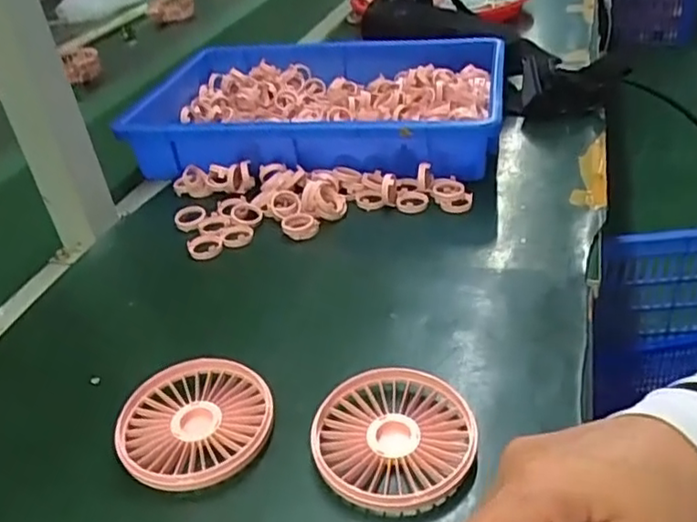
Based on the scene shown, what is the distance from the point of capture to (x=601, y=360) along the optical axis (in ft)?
3.82

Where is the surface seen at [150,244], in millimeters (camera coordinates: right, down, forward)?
(-165, -14, 541)

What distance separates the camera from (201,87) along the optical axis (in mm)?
744

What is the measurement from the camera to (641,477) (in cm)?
24.5

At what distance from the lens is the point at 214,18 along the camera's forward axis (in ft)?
4.16

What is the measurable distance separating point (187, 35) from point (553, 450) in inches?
42.02

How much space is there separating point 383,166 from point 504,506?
1.243 ft

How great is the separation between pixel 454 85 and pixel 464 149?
5.82 inches

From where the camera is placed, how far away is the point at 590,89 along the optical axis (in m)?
0.68

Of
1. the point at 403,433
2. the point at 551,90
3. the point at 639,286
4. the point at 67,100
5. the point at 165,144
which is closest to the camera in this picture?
the point at 403,433

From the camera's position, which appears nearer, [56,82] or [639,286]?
[56,82]

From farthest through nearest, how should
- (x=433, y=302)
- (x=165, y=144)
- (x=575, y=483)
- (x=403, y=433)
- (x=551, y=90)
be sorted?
(x=551, y=90), (x=165, y=144), (x=433, y=302), (x=403, y=433), (x=575, y=483)

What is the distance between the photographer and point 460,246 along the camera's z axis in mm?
513

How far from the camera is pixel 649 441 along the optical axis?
0.844ft

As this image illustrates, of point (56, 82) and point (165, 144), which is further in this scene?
point (165, 144)

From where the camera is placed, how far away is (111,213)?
1.838 ft

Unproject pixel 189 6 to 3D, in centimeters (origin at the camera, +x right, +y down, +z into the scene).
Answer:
(-27.1, -43.5, 110.6)

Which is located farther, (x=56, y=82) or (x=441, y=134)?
(x=441, y=134)

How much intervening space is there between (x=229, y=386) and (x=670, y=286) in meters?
0.94

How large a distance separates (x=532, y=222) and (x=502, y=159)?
0.396 ft

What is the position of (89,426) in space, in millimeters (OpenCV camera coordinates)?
(-157, 101, 394)

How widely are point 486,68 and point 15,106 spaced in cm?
46.4

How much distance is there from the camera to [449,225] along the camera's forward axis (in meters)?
0.53
